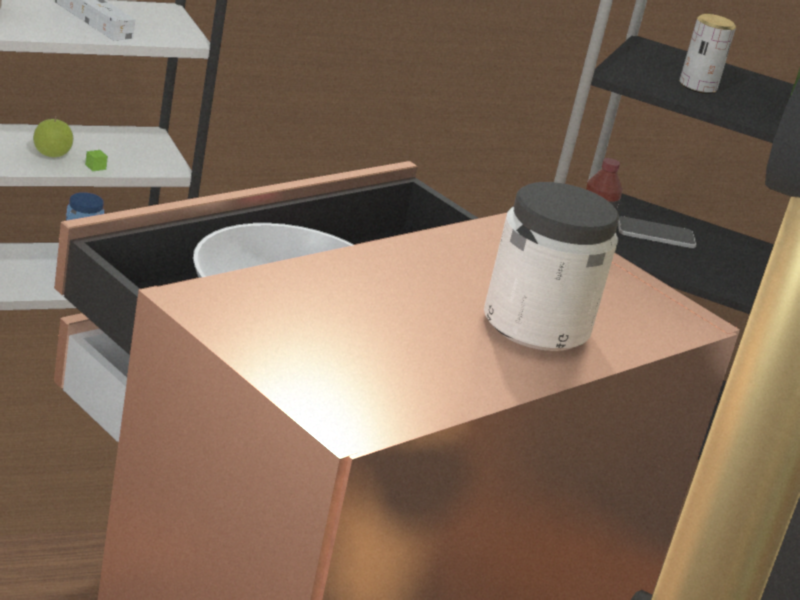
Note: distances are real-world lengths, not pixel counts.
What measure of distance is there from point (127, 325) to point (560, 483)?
0.352 metres

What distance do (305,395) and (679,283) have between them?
1.838 m

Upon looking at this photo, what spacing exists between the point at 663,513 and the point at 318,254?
366 mm

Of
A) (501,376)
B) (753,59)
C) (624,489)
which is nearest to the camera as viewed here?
(501,376)

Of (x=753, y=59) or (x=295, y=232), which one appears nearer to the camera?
(x=295, y=232)

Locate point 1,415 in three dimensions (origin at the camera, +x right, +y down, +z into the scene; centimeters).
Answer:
(-64.9, 18.8, 268.0)

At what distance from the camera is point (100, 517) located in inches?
98.15

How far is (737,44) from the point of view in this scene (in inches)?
208.41

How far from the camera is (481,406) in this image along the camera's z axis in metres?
1.142

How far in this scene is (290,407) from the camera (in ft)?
3.585

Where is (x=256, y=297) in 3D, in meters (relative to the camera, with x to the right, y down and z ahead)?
(-0.106, -0.002, 1.218)

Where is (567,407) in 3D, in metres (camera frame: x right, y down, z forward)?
(0.122, 0.078, 1.198)

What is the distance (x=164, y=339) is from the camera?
118.0cm

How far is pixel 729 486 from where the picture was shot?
1076 millimetres

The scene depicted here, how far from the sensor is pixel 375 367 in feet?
3.810

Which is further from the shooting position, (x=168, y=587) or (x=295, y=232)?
(x=295, y=232)

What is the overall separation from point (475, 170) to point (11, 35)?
4.851 feet

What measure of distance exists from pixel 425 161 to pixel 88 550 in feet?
8.448

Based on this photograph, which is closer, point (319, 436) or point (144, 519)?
point (319, 436)

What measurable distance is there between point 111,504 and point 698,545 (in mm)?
461

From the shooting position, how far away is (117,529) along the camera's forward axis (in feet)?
4.200

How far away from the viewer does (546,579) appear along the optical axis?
1300 millimetres

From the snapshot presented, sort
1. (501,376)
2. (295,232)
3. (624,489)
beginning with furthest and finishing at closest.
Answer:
(295,232) > (624,489) > (501,376)
